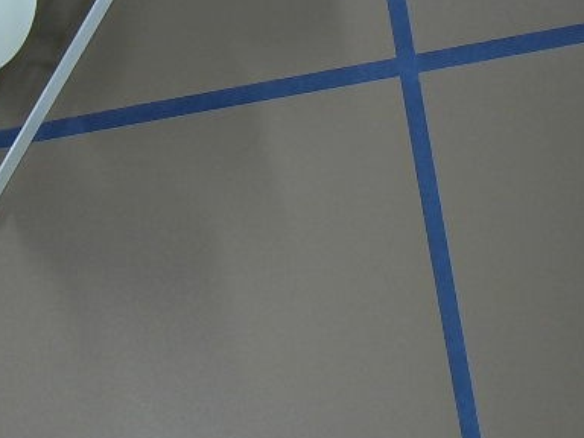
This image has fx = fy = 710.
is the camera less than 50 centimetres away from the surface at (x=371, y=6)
yes
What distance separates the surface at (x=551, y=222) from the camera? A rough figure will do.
It's roughly 36 centimetres from the lens.
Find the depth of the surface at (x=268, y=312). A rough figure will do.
Somewhere near 39 centimetres.
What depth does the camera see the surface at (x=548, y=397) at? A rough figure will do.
I'd estimate 37 centimetres.
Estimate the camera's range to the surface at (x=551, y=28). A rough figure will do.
Roughly 36 centimetres.
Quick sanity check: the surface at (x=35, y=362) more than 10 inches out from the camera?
yes
